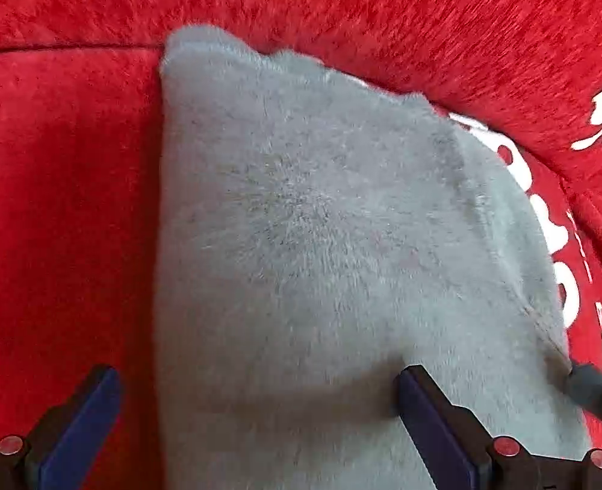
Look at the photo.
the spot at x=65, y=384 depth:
109mm.
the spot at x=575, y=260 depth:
331mm.
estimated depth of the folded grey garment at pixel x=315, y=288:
118mm.
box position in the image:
Not visible.
